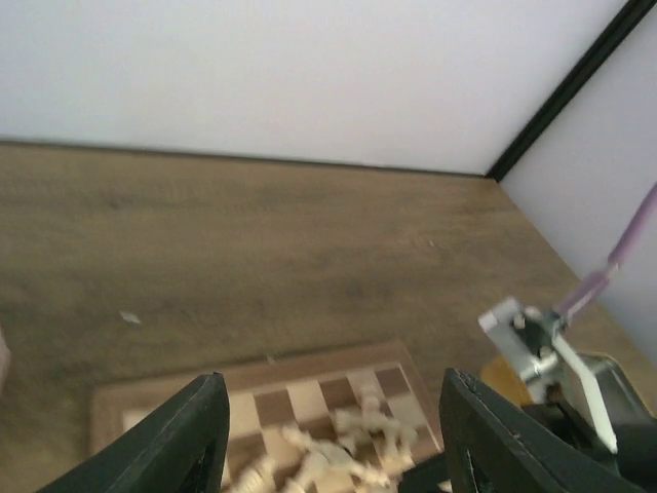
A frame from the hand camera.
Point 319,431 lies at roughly 333 mm from the camera.
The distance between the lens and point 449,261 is 605 mm.
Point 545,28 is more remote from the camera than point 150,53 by 196 mm.
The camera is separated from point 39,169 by 430 mm.
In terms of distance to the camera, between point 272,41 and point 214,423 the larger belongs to point 272,41.
